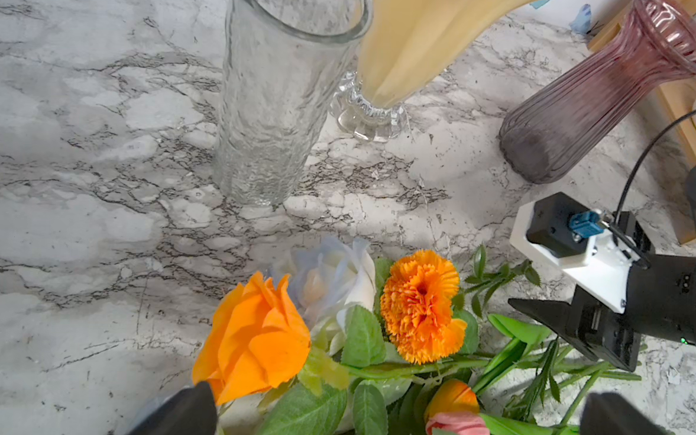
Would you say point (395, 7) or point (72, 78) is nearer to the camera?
point (395, 7)

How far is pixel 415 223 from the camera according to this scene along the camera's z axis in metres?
0.409

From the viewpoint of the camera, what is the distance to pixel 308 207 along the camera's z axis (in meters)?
0.379

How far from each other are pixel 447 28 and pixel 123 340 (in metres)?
0.303

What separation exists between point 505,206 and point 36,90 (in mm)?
456

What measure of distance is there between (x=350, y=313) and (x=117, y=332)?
17.0cm

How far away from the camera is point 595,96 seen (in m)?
0.362

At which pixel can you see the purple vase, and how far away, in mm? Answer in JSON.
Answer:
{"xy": [604, 86], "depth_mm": 352}

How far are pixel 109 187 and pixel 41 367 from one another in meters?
0.120

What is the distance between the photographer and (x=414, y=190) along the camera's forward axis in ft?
1.389

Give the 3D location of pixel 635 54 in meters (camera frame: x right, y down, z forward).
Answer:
(0.261, -0.138, 0.320)

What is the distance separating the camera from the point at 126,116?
359 mm

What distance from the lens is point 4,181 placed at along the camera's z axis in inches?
12.42

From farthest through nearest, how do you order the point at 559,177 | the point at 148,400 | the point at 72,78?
the point at 559,177 > the point at 72,78 > the point at 148,400

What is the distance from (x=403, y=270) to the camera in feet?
0.913

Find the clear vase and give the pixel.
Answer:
(284, 68)

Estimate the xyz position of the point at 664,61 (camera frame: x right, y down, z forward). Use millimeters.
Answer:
(278, -128, 308)

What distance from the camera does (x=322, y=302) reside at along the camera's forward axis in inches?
9.60

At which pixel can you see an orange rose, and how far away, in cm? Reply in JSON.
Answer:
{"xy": [253, 338], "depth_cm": 21.4}

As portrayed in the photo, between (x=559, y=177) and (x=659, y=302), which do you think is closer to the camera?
(x=659, y=302)
